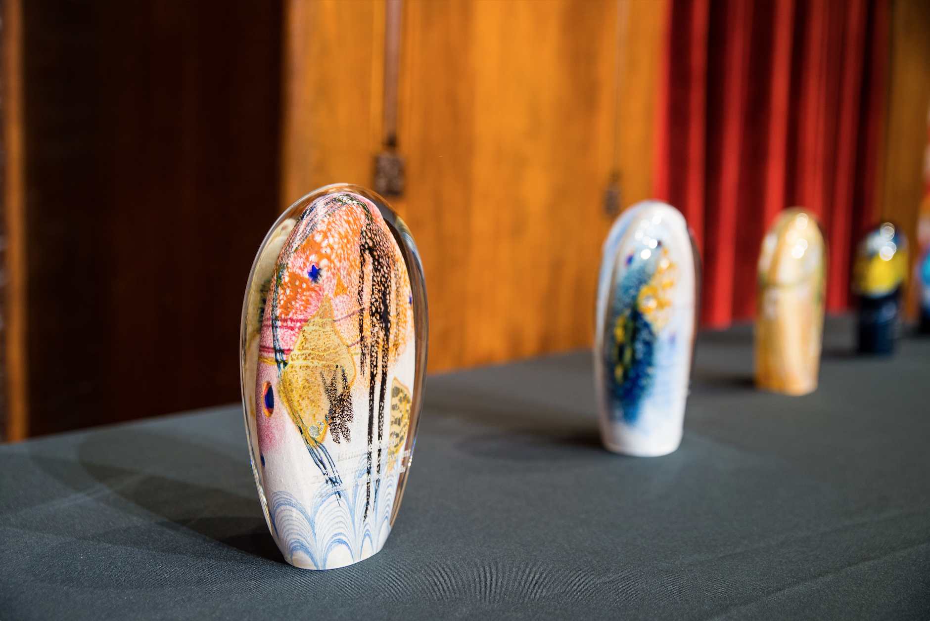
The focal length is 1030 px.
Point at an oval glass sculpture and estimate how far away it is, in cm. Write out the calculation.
Position in the image: (332, 374)
Edges: (326, 566), (341, 184)
Size in pixels = sqrt((341 - 326)**2 + (566 - 184)**2) = 382 px
Actual size ~ 22.1 cm
Distance from the camera = focal length * actual size / size in pixels = 1030 * 22.1 / 382 = 59.6 cm
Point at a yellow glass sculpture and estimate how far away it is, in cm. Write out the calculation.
Position in the image: (790, 305)
Edges: (785, 392), (796, 208)
Size in pixels = sqrt((796 - 785)**2 + (392 - 208)**2) = 184 px
Actual size ~ 19.6 cm
Distance from the camera = focal length * actual size / size in pixels = 1030 * 19.6 / 184 = 109.7 cm
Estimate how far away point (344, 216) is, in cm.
59.9
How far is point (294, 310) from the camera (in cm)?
57.4
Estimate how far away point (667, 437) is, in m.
0.850
